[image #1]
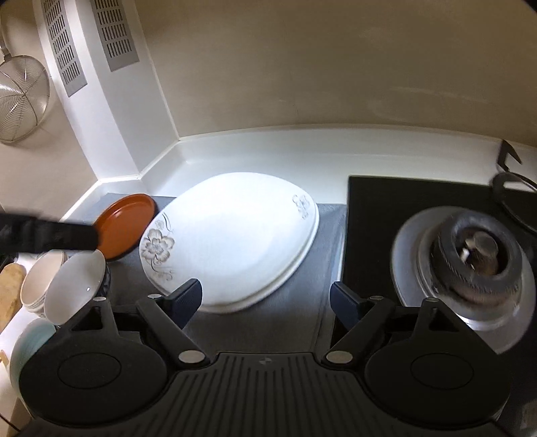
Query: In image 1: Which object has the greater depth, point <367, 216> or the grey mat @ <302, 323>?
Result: point <367, 216>
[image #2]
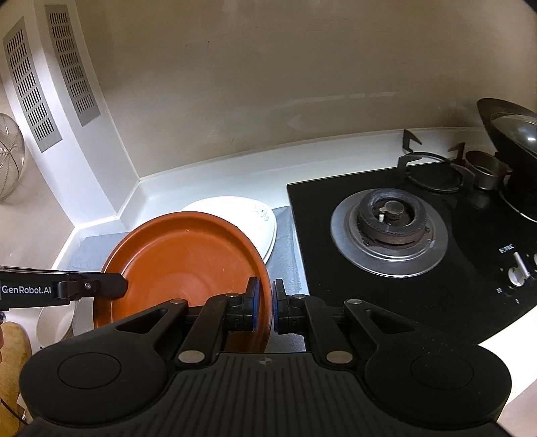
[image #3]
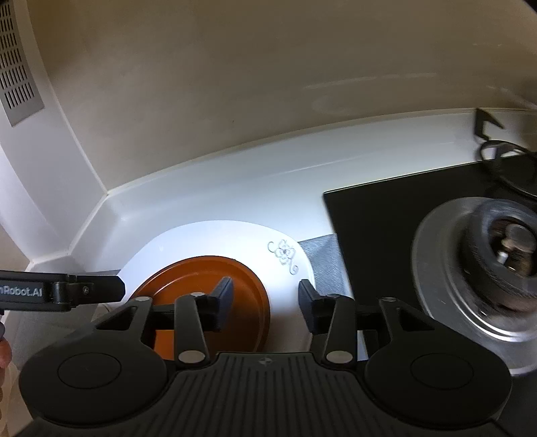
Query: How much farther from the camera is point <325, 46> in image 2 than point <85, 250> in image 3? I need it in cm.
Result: 8.5 centimeters
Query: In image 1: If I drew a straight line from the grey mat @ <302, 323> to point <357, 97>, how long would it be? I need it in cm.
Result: 35.3 centimeters
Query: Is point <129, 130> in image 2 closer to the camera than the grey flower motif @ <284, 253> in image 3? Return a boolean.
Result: false
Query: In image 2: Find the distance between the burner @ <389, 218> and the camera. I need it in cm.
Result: 34.3 centimeters
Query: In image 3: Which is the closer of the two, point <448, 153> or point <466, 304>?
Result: point <466, 304>
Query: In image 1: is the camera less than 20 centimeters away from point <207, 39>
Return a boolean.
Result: false
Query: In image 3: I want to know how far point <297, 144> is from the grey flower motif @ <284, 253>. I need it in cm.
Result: 19.1 centimeters
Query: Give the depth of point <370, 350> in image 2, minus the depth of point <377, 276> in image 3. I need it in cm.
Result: -13.2 centimeters
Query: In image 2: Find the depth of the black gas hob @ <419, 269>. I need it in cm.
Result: 29.7 centimeters
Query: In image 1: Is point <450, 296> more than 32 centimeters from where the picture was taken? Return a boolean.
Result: false
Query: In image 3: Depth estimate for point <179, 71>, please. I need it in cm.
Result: 27.2 centimeters
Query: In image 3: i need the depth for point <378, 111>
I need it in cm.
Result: 31.2 centimeters
